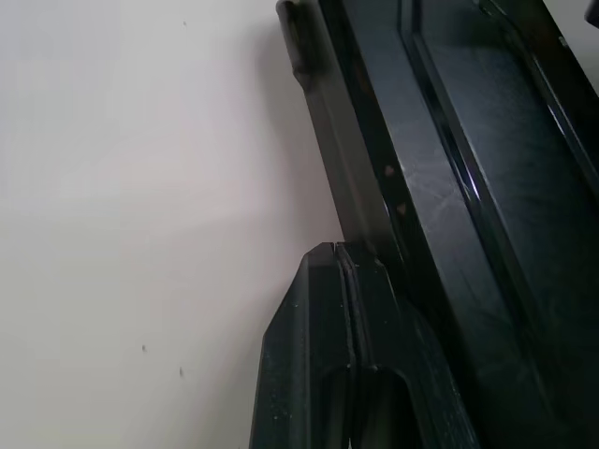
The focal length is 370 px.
closer one (the spot at pixel column 446, row 354, the spot at pixel column 256, row 199): The spot at pixel column 446, row 354
the spot at pixel column 504, row 290 vs the spot at pixel column 333, row 116 farther: The spot at pixel column 333, row 116
camera-to-spot at pixel column 168, row 353 distance: 8.5 cm
the spot at pixel column 466, row 199 distance from viewpoint: 7.8 cm
range the spot at pixel column 504, row 290 to the spot at pixel column 256, row 199: 6.4 cm
estimated depth of the spot at pixel column 385, row 103: 8.3 cm
the spot at pixel column 446, row 354 to the spot at pixel column 168, row 353 dist: 6.0 cm
